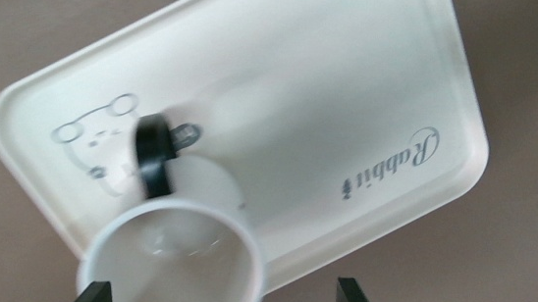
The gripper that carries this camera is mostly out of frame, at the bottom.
With respect to the gripper, is the cream tray at pixel column 346, row 72 located on the left or on the right? Answer in a sentence.
=> That's right.
What's the distance from my viewpoint to the cup at pixel column 173, row 282? No need to be exact. Tell me briefly.
=> Somewhere near 26 cm.
Please say if the cup at pixel column 173, row 282 is on the left or right of the tool. Tell me briefly.
=> Easy: left.
For the cream tray at pixel column 346, row 72, give the up-or-down offset from the gripper's boresight in the wrist image. No need to be exact. Answer in a sentence.
=> It's 10 cm up.
How deep is the cream tray at pixel column 346, row 72 relative to the fingertips, in the gripper's pointing direction? No need to be exact. Tell me briefly.
=> 11 cm more.
